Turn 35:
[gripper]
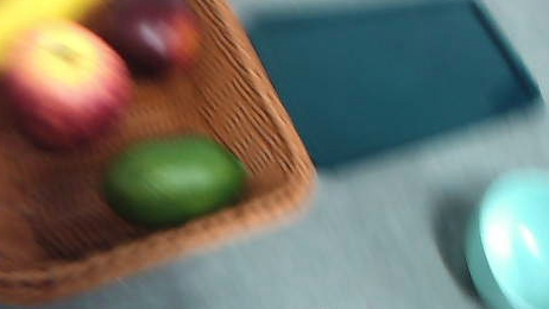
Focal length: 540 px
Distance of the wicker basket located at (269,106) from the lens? About 14.2 inches.
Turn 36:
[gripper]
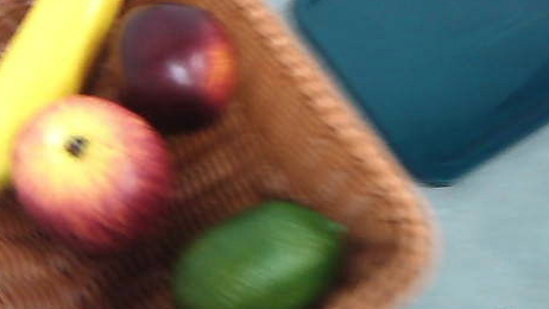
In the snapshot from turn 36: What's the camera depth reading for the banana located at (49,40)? Looks like 11.7 inches.
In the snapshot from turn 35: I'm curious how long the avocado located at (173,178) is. It's 3.2 inches long.
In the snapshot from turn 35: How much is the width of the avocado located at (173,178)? I'd estimate 2.1 inches.
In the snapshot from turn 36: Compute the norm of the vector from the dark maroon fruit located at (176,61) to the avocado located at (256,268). 4.6 inches or so.
